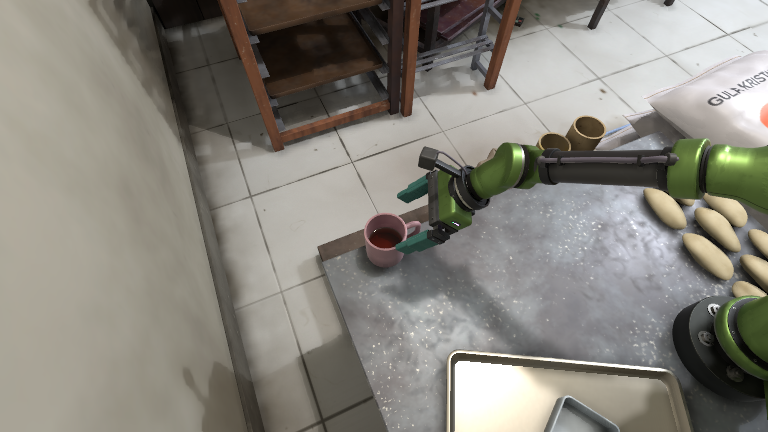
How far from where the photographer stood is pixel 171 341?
2.340ft

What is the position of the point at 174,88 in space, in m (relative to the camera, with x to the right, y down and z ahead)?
(-0.866, -0.527, 1.621)

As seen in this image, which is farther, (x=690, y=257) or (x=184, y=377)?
(x=690, y=257)

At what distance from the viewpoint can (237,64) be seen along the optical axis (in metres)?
1.82

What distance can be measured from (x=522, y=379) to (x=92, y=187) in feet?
2.56

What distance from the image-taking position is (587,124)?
1.13m

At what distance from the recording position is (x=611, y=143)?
3.921ft

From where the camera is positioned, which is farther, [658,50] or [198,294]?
[658,50]

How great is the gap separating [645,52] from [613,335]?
68.55 inches

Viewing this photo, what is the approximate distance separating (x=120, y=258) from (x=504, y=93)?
1.57 metres

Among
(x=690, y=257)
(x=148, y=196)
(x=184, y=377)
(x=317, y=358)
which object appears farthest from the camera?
(x=317, y=358)

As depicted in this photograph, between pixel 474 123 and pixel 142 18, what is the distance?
140.5 cm

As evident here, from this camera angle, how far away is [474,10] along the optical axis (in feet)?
5.95

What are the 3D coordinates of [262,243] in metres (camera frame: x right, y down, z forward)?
(-0.416, 0.094, 1.343)

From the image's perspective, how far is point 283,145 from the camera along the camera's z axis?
1.54 metres

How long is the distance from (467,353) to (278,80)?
3.936ft

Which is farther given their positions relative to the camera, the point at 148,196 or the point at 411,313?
the point at 148,196

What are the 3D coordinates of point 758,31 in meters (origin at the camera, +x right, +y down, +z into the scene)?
(1.870, -0.921, 1.958)

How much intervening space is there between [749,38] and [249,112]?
242.2cm

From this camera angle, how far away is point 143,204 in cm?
82.8

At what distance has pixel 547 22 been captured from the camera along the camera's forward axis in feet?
6.54

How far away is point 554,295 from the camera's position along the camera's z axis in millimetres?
751

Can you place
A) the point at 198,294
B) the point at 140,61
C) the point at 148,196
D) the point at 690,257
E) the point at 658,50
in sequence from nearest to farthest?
the point at 690,257 < the point at 148,196 < the point at 198,294 < the point at 140,61 < the point at 658,50
